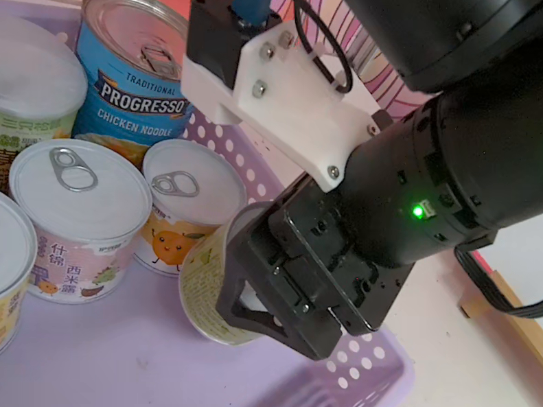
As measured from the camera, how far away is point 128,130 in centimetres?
33.6

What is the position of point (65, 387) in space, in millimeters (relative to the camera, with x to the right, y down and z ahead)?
(-115, 100, 274)

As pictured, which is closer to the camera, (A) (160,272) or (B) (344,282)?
(B) (344,282)

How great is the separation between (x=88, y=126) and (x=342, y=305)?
0.225 meters

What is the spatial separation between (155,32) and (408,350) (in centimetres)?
33.1

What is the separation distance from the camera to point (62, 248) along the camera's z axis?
27.3 cm

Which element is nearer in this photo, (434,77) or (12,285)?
(434,77)

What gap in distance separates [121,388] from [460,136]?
9.43 inches

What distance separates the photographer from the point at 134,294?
0.333 metres

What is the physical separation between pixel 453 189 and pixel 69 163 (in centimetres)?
22.9

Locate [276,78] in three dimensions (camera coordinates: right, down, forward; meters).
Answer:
(0.004, -0.053, 0.222)

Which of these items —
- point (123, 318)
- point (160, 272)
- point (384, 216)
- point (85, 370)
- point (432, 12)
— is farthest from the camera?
point (160, 272)

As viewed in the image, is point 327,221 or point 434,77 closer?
point 434,77

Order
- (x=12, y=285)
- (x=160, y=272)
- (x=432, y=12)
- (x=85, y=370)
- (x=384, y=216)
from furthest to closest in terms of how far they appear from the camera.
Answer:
(x=160, y=272)
(x=85, y=370)
(x=12, y=285)
(x=384, y=216)
(x=432, y=12)

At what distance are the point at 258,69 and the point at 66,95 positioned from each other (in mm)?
140

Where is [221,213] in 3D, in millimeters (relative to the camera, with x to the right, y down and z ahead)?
(-33, 9, 337)

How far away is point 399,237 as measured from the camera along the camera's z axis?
0.628 feet

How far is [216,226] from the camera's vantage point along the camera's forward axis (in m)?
0.328

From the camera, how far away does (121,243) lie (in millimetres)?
286

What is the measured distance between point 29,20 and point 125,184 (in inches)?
4.21

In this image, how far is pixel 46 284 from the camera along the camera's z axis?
11.55 inches

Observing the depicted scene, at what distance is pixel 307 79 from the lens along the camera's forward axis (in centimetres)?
22.0

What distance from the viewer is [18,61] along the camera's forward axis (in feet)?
0.973
